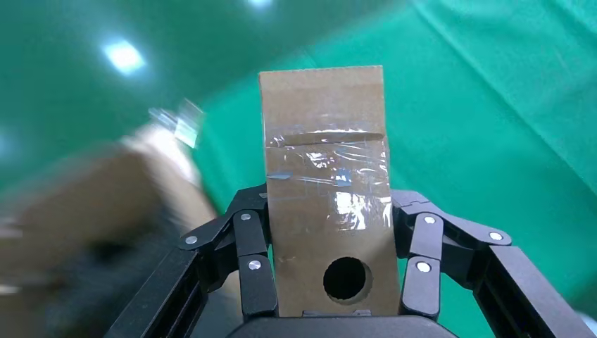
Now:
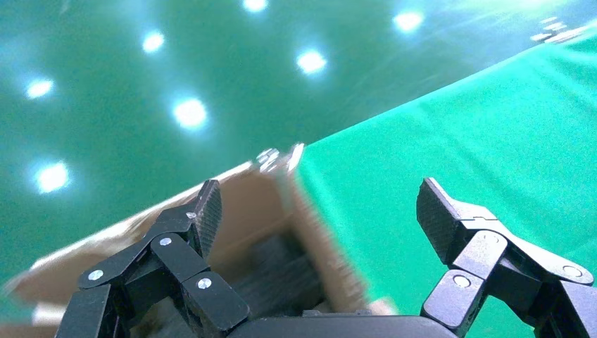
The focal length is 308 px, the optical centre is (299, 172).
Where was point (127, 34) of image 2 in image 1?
out of view
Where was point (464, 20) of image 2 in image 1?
out of view
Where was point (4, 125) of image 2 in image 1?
out of view
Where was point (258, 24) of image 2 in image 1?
out of view
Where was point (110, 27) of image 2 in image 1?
out of view
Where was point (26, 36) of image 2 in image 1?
out of view
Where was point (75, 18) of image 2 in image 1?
out of view
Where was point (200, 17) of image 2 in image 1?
out of view
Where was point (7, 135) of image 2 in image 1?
out of view
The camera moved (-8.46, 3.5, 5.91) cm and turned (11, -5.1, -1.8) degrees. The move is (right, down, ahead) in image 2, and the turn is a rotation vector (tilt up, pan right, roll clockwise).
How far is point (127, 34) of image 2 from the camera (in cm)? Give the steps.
In image 1: out of view, so can't triangulate
Estimated depth ≈ 62.4 cm
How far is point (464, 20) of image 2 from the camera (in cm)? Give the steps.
In image 1: out of view, so can't triangulate
Estimated depth ≈ 61.9 cm
